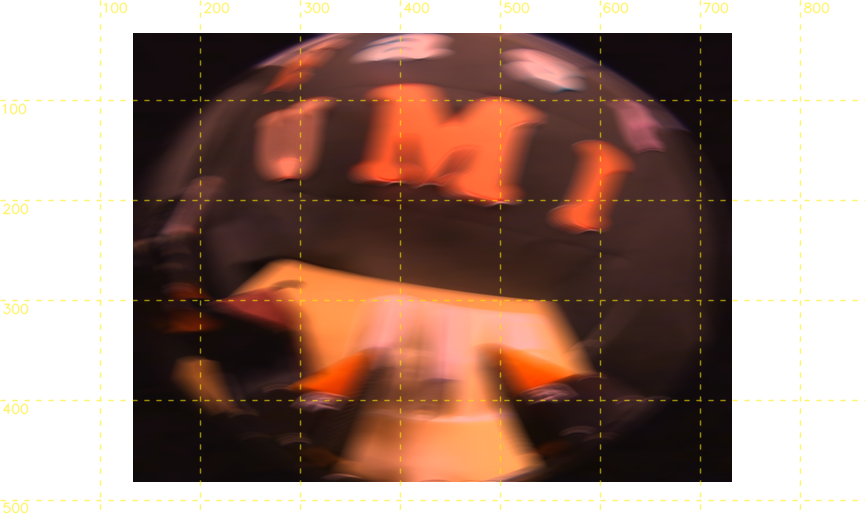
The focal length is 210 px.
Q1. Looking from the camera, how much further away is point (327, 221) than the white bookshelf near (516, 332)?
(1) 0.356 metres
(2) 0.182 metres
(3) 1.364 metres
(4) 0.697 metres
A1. (2) 0.182 metres

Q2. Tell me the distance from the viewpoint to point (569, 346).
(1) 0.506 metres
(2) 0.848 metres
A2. (1) 0.506 metres

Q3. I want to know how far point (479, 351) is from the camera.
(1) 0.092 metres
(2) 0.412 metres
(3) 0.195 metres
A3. (2) 0.412 metres

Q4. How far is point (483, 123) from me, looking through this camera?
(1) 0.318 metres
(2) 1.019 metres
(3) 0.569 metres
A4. (1) 0.318 metres

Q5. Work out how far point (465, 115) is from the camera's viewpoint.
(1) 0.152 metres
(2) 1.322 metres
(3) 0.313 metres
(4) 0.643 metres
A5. (3) 0.313 metres

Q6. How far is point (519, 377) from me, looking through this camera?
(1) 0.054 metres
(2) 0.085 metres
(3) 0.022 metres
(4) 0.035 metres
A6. (2) 0.085 metres

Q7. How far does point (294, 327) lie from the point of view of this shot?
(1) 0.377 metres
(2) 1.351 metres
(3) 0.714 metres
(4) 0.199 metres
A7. (1) 0.377 metres

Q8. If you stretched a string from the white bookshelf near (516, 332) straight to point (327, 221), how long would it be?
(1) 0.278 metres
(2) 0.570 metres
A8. (2) 0.570 metres

